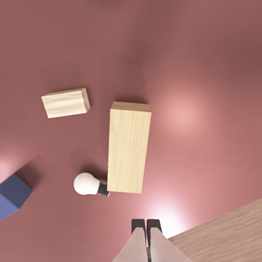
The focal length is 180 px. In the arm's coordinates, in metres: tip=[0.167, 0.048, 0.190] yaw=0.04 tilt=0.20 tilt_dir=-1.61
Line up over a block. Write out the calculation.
Block: pixel (127, 146)
Where the gripper would land: (140, 152)
Error right in the picture ~ -0.014 m
Error up in the picture ~ 0.009 m
Picture right, in the arm's axes = (cos(yaw), sin(yaw)) = (cos(0.04), sin(0.04)) = (0.999, 0.040)
Picture up, in the arm's axes = (-sin(yaw), cos(yaw)) = (-0.040, 0.999)
Move = error right * picture right + error up * picture up = -0.014 * (0.999, 0.040) + 0.009 * (-0.040, 0.999) = (-0.014, 0.008) m
Target = tip + move = (0.167, 0.048) + (-0.014, 0.008) = (0.153, 0.056) m
Length of the move = sqrt((-0.014)**2 + 0.008**2) = 0.016 m
Lined up before moving (within 0.02 m)? 0.016 < 0.02, so yes
